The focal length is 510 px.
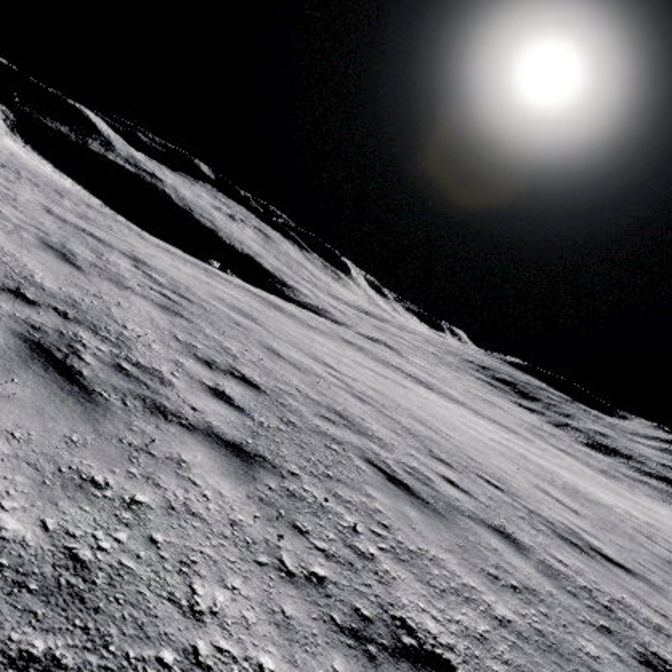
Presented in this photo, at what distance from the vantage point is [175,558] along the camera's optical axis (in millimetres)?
2813

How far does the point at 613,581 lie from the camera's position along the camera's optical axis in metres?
7.81

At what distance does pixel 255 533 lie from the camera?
353 cm

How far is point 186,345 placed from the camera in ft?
21.9

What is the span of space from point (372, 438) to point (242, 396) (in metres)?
2.48

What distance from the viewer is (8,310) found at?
450 centimetres

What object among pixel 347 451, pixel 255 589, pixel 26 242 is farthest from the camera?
pixel 26 242

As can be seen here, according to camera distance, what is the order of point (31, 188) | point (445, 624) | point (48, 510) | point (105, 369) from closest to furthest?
point (48, 510) → point (445, 624) → point (105, 369) → point (31, 188)

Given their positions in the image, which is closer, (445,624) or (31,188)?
(445,624)

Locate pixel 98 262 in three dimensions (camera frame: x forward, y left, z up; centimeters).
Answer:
(854, 408, 125)

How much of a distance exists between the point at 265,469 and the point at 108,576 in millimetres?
2207

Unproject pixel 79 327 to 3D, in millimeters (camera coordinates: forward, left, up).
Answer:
(5094, 2639, 74)

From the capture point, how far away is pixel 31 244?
696cm

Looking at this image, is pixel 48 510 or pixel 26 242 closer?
pixel 48 510

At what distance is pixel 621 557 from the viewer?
9814 mm

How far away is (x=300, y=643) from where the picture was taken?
109 inches

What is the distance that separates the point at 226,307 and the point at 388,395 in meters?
4.77

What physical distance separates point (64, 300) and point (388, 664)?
4817 mm

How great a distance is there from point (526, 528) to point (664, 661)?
2.31 m

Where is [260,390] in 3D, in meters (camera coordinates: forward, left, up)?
(6.68, 1.01, -0.73)

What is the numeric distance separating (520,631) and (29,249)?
712cm

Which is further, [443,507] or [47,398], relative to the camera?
[443,507]

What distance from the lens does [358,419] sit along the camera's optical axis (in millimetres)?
8361
